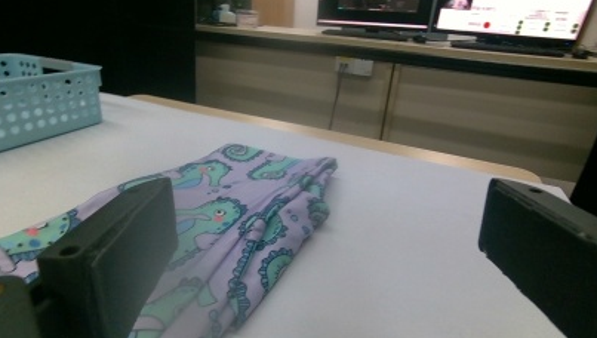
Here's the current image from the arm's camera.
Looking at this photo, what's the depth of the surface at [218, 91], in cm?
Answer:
About 176.8 centimetres from the camera.
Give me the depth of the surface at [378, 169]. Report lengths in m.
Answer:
The surface at [378, 169] sits about 0.409 metres away.
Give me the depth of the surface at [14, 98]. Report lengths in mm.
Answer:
It's about 380 millimetres away.
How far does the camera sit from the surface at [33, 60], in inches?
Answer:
Close to 20.5 inches.
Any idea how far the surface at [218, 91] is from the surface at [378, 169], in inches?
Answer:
The distance is about 60.0 inches.
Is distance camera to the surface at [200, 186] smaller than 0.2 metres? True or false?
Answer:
false
